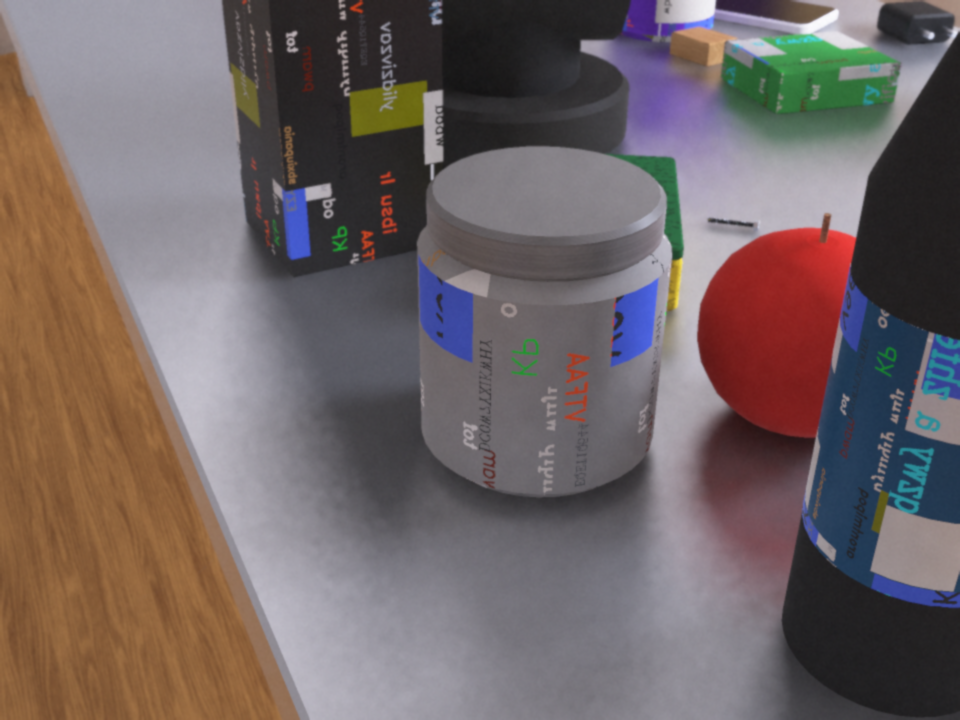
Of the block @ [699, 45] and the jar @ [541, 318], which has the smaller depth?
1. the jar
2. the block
1. the jar
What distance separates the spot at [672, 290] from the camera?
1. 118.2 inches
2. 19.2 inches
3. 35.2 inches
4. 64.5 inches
2. 19.2 inches
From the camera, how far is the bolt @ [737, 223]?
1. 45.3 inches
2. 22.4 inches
2. 22.4 inches
